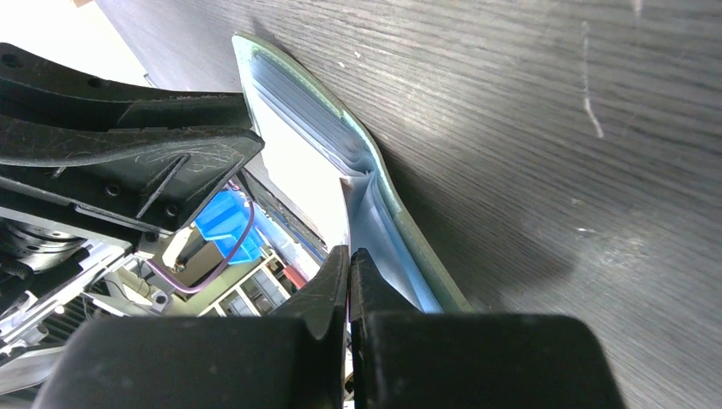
Give the depth of point 577,83 relative to the camera. Give it in centimetres. It's roughly 6.2 cm from the lens.
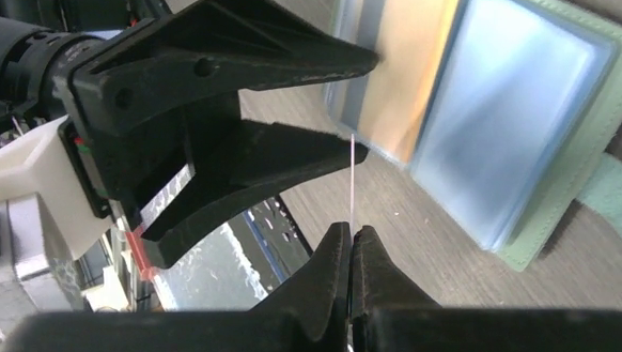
Give the depth of point 29,95 relative to the camera. Give it in centimetres. It's roughly 22.0 cm from the lens.
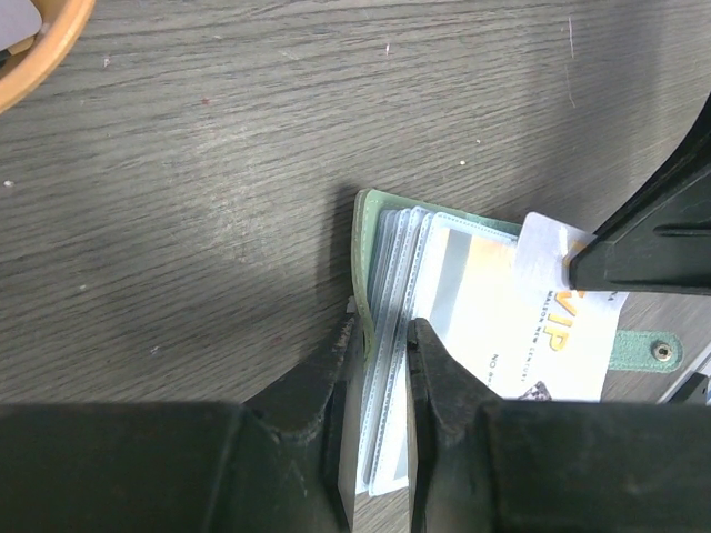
Give the depth of point 221,164 relative to the camera. Give it in centimetres. It's roughly 12.7 cm from the lens.
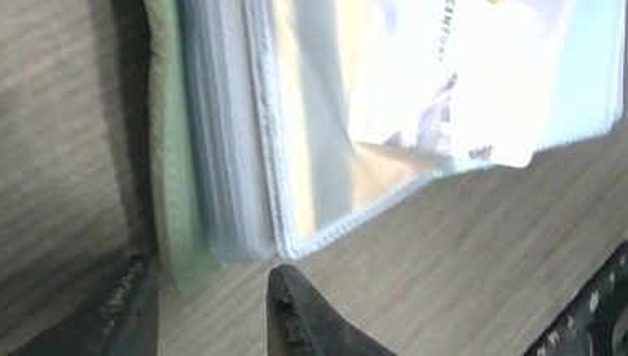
Give the depth of point 232,191 relative to the camera. Give it in centimetres. It's roughly 14.7 cm from the lens.
